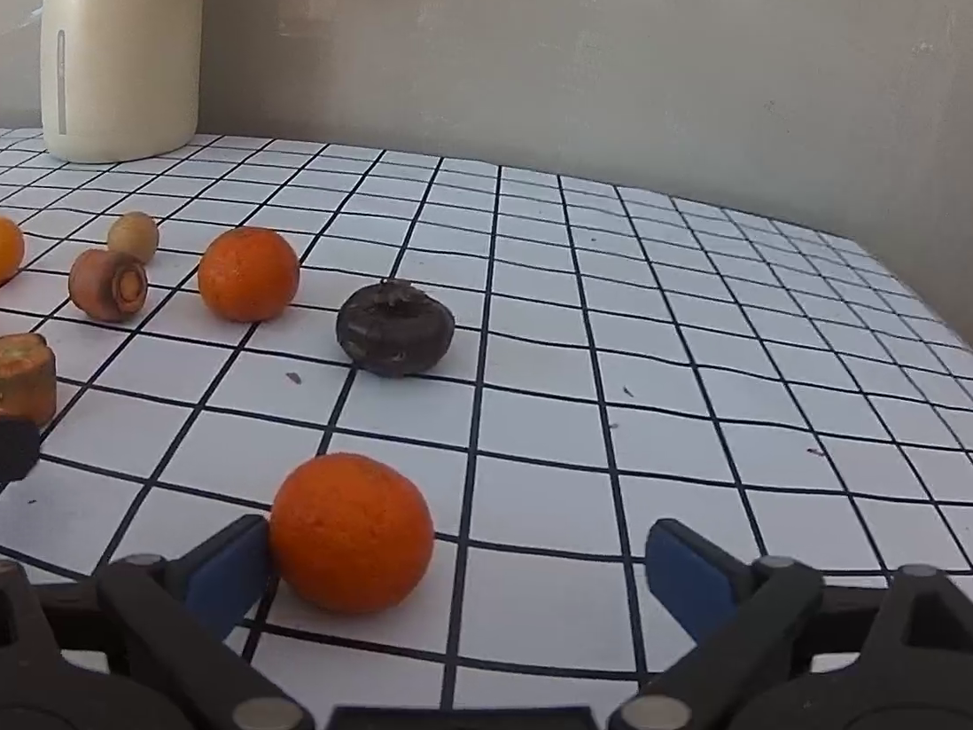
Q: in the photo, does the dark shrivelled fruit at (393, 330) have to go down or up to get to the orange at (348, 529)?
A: down
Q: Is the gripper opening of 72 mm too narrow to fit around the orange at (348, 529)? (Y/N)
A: N
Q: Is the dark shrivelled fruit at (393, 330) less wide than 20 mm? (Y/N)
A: N
